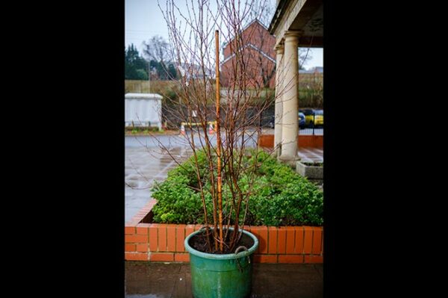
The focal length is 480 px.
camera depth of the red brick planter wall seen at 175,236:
4.7 m.
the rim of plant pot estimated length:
0.6 m.
